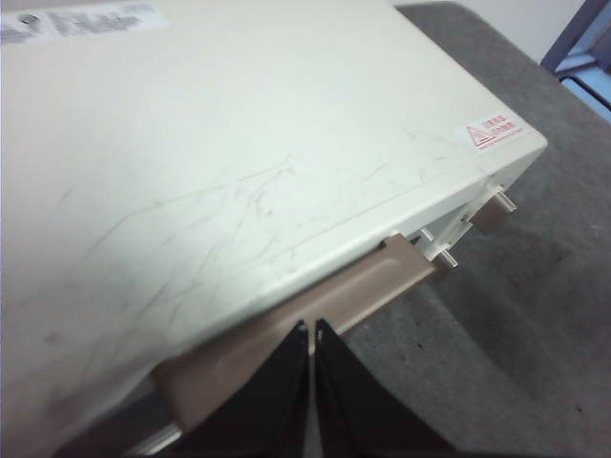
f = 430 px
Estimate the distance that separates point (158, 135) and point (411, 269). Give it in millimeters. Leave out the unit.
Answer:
137
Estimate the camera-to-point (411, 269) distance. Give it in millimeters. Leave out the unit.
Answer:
213
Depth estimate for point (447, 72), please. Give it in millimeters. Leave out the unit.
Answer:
307
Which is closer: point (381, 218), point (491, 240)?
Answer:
point (381, 218)
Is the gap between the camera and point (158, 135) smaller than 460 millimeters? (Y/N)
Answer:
Y
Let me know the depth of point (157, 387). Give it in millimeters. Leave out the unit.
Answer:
158
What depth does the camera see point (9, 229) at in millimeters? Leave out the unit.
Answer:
158
